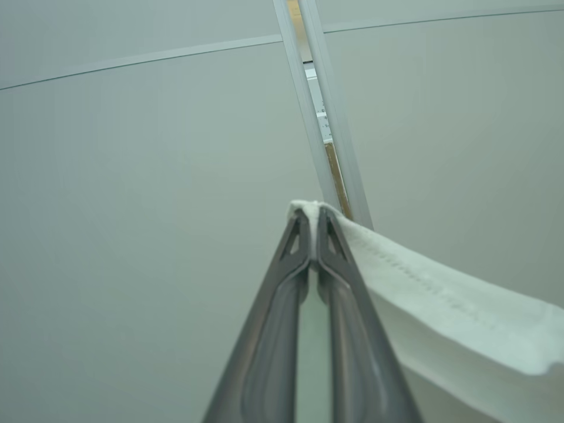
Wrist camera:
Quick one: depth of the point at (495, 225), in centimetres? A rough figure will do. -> 62 centimetres
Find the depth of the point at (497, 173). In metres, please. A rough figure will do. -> 0.63 metres
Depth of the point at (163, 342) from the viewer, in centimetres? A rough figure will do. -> 58 centimetres
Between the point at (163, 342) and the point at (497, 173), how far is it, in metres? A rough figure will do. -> 0.82 metres
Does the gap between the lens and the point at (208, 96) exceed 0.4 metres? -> yes
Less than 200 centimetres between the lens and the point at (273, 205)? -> yes
